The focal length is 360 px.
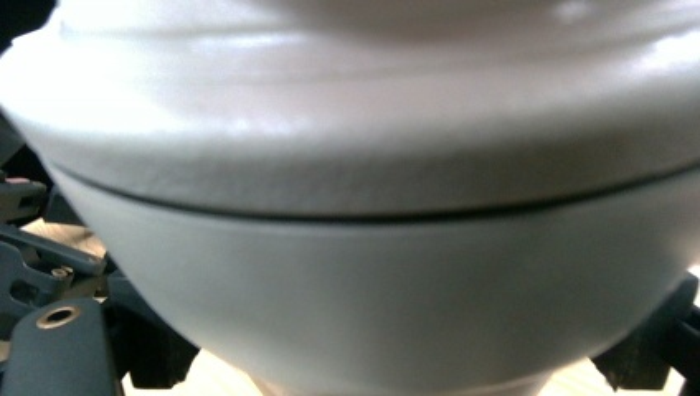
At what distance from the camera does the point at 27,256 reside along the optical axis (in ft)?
0.485

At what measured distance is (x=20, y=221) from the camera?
0.673ft

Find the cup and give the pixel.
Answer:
(364, 248)
